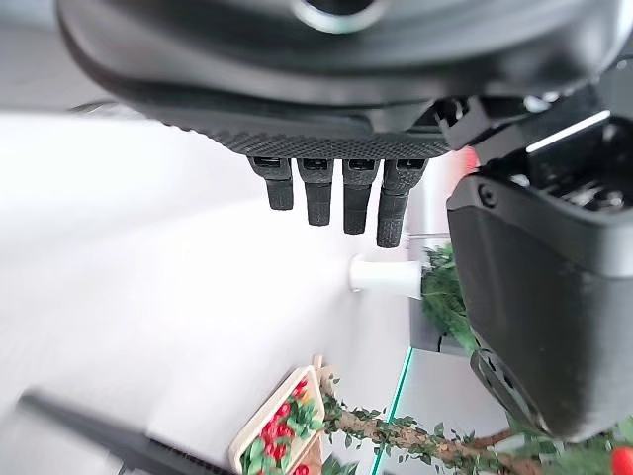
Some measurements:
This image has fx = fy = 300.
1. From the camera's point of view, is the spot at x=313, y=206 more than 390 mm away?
No
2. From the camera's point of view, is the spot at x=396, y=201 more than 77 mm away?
Yes
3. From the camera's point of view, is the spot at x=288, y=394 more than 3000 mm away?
No
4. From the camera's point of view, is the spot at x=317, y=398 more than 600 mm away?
Yes
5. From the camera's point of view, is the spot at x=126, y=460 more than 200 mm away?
Yes
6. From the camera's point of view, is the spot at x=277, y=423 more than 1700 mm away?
No
